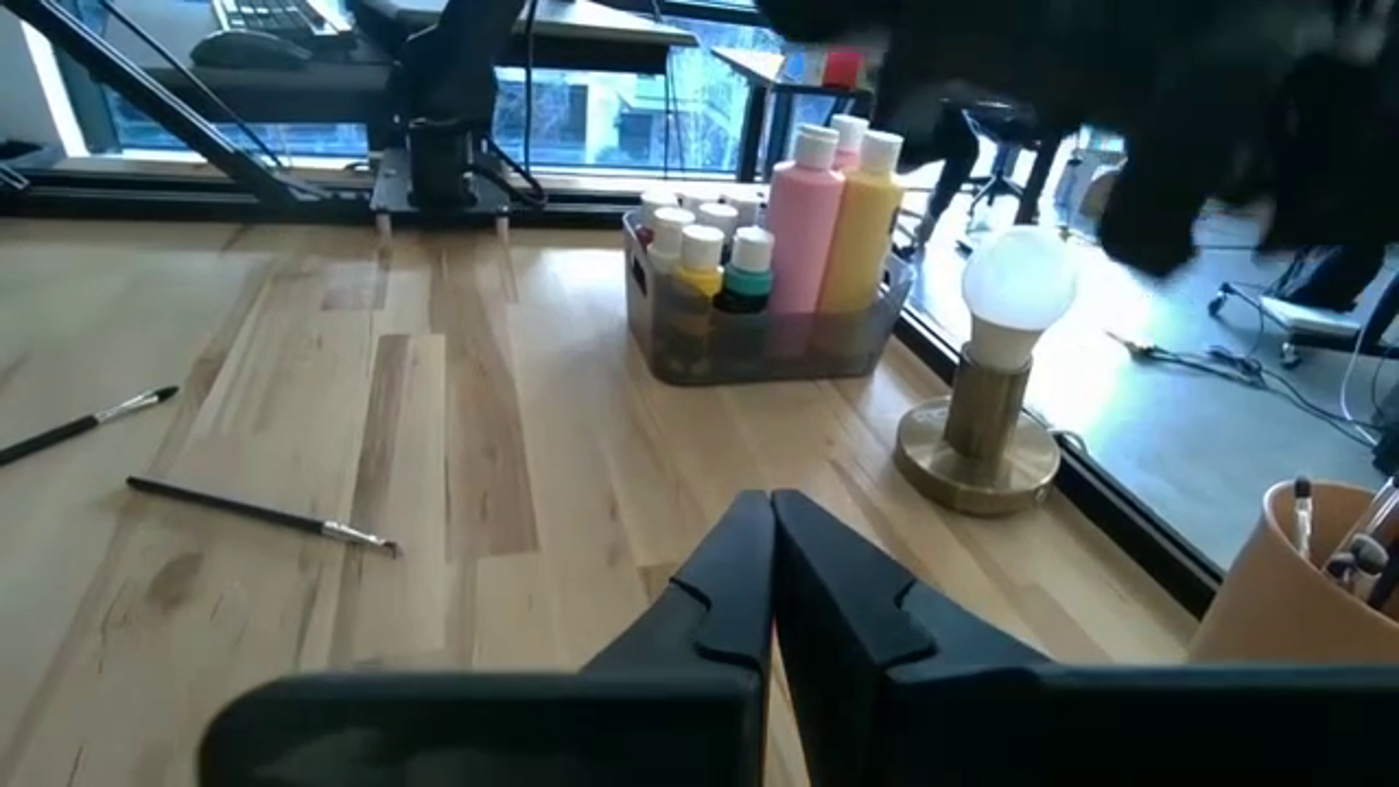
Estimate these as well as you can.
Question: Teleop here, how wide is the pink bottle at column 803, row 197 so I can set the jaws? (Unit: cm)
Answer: Probably around 4.6 cm.

